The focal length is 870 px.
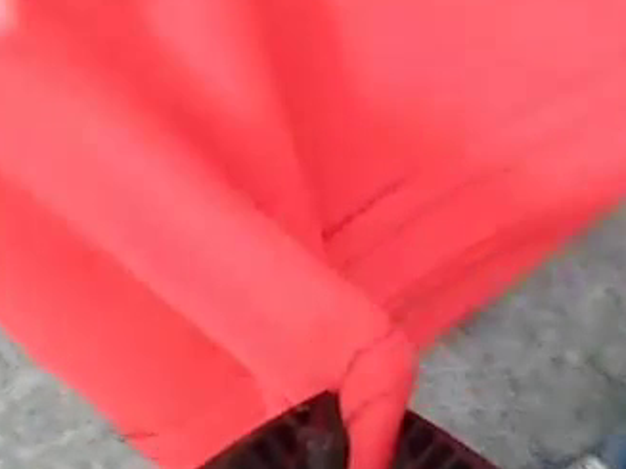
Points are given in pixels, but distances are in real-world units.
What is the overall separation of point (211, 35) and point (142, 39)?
1.1 cm

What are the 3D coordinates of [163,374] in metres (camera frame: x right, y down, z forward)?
(-0.028, 0.027, 0.169)

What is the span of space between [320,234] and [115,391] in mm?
52

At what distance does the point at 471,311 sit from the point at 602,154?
41mm

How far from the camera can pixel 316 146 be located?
15.6cm

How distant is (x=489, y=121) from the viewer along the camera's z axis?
0.501ft

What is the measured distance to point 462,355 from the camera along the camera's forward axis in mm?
177

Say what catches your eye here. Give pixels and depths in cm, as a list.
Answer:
- red shirt (272, 110): 15.2 cm

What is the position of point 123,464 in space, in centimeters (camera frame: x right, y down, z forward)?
(-4.0, 4.8, 18.6)

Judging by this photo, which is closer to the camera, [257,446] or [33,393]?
[257,446]

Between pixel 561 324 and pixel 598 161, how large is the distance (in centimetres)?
4.0

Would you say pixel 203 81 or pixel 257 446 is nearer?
pixel 257 446

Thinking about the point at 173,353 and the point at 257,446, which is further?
the point at 173,353

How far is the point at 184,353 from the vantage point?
6.59 inches

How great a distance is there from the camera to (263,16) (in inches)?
5.88

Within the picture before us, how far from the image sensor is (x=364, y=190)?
6.19 inches

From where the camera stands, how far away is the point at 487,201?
154mm

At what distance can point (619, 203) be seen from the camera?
6.57 inches
